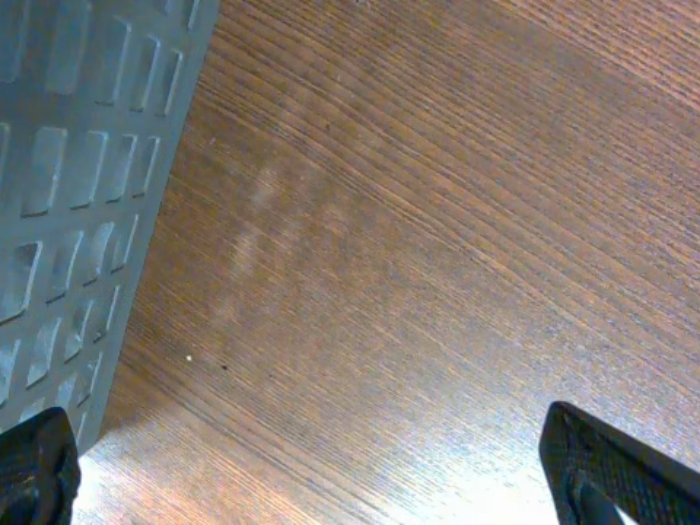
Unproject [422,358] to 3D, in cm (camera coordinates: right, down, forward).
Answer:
(3.7, 4.9, 24.9)

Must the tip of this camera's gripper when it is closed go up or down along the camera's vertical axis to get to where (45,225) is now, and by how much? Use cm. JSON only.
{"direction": "up", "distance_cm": 4.5}

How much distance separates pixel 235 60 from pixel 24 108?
5.33 inches

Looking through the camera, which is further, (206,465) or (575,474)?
(206,465)

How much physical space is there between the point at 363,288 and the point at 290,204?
0.186 ft

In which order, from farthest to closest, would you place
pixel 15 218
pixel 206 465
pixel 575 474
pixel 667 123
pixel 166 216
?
pixel 206 465, pixel 166 216, pixel 667 123, pixel 15 218, pixel 575 474

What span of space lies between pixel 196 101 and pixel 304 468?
210 millimetres

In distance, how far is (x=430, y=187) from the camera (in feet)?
0.762

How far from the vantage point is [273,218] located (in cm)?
24.3

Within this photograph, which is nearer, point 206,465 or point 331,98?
point 331,98

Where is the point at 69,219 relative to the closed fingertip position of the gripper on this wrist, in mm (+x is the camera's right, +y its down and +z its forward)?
(-85, -48, 56)

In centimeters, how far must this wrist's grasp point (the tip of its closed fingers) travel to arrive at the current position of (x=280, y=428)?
18.4

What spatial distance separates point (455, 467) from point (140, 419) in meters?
0.184

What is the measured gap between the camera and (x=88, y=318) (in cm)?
19.6

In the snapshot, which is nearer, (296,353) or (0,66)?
(0,66)

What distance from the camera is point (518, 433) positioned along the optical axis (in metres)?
0.251

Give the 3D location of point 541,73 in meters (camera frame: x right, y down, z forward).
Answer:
(0.085, -0.084, 0.218)

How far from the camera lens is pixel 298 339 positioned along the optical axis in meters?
0.254

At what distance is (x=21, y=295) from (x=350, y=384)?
0.541ft

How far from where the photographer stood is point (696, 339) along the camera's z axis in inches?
9.19

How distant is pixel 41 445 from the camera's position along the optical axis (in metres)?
0.080

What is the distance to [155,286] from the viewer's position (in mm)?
257

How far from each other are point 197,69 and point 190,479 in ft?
0.767

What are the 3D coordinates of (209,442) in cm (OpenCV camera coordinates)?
(-8.3, 10.6, 27.3)

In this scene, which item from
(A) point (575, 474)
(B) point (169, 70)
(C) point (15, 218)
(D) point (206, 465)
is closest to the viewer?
(A) point (575, 474)

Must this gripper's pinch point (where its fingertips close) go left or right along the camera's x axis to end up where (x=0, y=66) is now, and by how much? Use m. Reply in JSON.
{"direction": "left", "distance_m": 0.070}

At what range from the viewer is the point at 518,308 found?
0.785 ft
